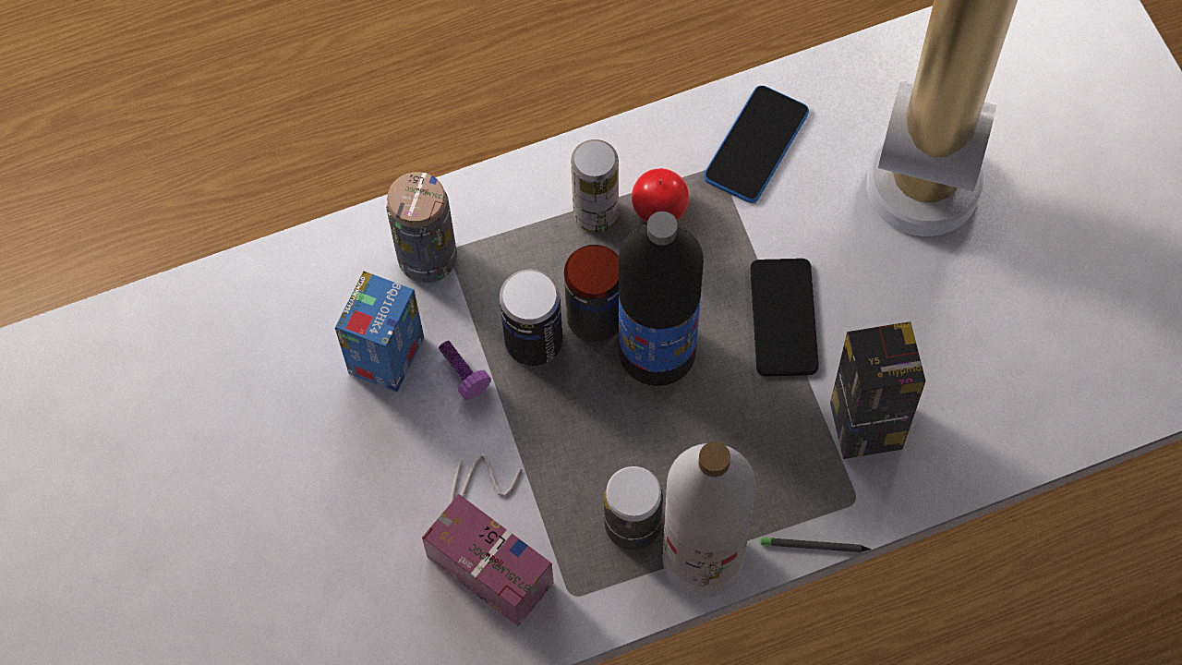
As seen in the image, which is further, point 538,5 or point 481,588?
point 538,5

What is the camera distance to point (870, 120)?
8.144ft

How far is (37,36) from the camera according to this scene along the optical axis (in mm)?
3435

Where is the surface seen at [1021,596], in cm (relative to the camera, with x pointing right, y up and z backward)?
(62.5, -38.3, -302.0)

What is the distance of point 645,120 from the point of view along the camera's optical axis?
248.6cm

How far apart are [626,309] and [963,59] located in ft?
1.440

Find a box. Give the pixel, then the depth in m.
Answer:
(876,390), 2.131 m

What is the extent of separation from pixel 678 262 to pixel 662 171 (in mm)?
304

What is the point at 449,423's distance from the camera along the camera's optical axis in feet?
7.643

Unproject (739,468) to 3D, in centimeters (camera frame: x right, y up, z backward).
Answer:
(14.4, -13.2, -201.9)

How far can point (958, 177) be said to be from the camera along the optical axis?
90.70 inches

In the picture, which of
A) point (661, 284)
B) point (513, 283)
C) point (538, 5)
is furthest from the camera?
point (538, 5)

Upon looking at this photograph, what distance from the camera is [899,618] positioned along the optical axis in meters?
3.009

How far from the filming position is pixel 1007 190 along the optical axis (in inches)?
96.11

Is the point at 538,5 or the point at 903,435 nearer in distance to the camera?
the point at 903,435

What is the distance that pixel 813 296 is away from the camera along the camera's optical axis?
2380 millimetres

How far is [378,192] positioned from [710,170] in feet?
3.229

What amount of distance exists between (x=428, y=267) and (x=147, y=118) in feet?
3.850
